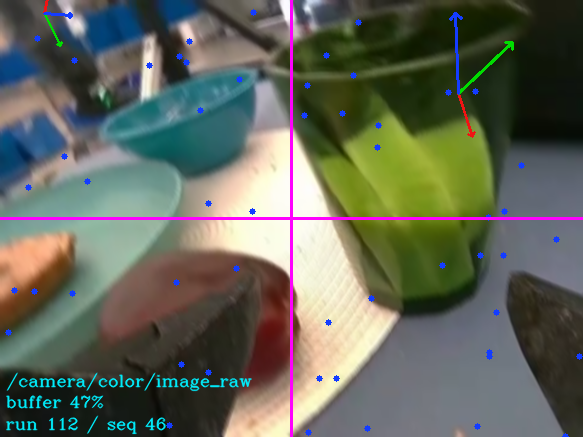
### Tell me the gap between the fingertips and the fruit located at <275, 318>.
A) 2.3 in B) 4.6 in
A

